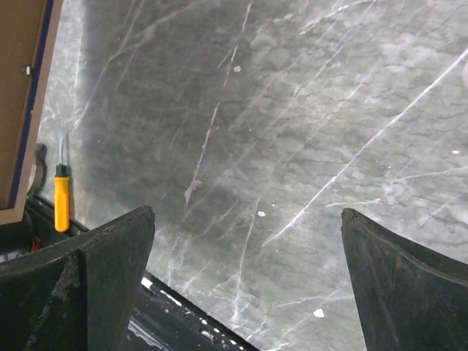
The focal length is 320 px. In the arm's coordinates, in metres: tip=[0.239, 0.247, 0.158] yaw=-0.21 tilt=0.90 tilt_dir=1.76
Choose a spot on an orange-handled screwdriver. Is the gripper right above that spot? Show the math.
Orange-handled screwdriver: pixel (61, 200)
Going straight down, the gripper lands at: (326, 185)
Gap right in the image ≈ -0.345 m
Gap up in the image ≈ -0.033 m
Image right, in the arm's axes = (cos(yaw), sin(yaw)) = (cos(-0.21), sin(-0.21)) = (0.978, -0.208)
Image up, in the arm's axes = (-sin(yaw), cos(yaw)) = (0.208, 0.978)
Move = gap right * image right + gap up * image up = -0.345 * (0.978, -0.208) + (-0.033) * (0.208, 0.978) = (-0.344, 0.039) m
Goal = tip + move = (0.239, 0.247) + (-0.344, 0.039) = (-0.105, 0.286) m
Length of the move = sqrt((-0.344)^2 + 0.039^2) = 0.346 m
Lined up (within 0.02 m)? 0.346 >= 0.02, so no
